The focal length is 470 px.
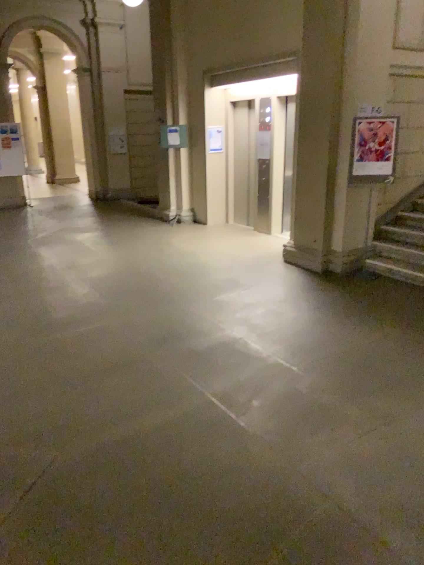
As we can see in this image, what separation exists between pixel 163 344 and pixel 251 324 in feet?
2.85

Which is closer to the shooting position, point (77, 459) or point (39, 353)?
point (77, 459)

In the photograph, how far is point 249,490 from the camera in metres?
2.32

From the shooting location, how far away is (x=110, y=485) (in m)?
2.37

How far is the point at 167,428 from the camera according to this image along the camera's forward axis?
282cm

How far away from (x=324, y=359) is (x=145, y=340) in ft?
4.94

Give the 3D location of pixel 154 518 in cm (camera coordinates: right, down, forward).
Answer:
(-26, 112, 217)

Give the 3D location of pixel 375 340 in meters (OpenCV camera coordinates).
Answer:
(1.40, 0.54, 3.99)

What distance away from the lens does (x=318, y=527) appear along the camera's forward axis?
6.91 ft

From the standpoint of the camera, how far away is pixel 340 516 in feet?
7.10

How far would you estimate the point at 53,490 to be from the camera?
2.35 metres

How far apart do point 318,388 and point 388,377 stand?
1.85ft

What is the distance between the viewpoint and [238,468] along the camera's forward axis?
2477 millimetres

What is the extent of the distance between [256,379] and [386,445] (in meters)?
1.01

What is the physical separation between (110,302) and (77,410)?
1984 mm

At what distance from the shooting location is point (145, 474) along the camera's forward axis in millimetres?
2445

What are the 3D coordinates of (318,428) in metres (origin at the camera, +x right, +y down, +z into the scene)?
(0.64, 0.91, 2.81)

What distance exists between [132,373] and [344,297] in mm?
2541

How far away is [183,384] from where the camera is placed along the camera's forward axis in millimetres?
3326
